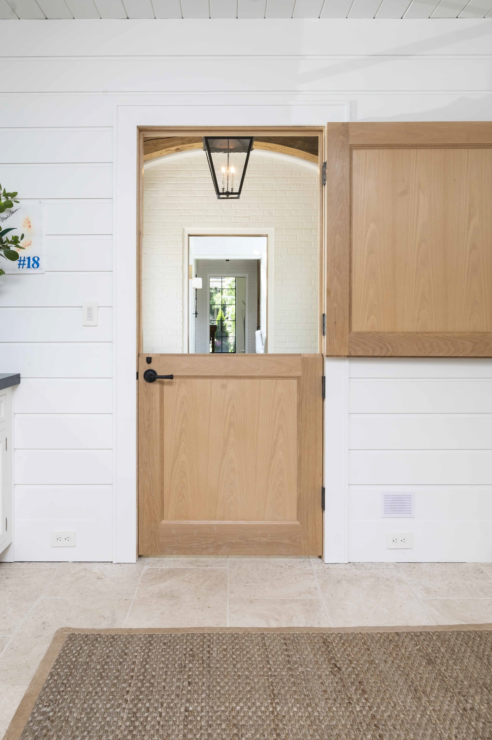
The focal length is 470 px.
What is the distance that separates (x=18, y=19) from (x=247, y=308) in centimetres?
175

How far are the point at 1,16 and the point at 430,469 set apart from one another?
301cm

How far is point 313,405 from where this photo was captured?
7.91 feet

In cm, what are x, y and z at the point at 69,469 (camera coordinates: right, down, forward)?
(-89, 50, 238)

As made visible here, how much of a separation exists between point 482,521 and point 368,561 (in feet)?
2.01

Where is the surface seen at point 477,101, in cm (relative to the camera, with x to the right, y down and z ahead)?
(113, -130, 230)

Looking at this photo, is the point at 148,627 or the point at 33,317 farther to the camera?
the point at 33,317

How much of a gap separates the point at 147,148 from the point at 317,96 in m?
0.87

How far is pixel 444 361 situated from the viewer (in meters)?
2.37

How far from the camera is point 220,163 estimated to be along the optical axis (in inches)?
93.0

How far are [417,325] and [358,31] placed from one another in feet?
4.75

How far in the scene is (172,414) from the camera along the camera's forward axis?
7.95 feet

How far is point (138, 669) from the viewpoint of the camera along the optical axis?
5.21 feet

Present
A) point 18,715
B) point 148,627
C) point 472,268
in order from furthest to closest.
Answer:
point 472,268
point 148,627
point 18,715

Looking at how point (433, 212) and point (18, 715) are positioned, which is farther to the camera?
point (433, 212)

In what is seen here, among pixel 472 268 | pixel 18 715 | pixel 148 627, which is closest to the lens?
pixel 18 715

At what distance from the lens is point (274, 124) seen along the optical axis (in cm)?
230

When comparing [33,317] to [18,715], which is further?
[33,317]

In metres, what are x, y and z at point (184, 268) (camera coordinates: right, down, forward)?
(-0.30, -0.50, 2.34)

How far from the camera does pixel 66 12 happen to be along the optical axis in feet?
7.29

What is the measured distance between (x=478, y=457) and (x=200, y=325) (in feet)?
5.07

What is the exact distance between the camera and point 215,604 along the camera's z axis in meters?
2.01

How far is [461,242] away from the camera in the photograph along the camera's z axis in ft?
7.48
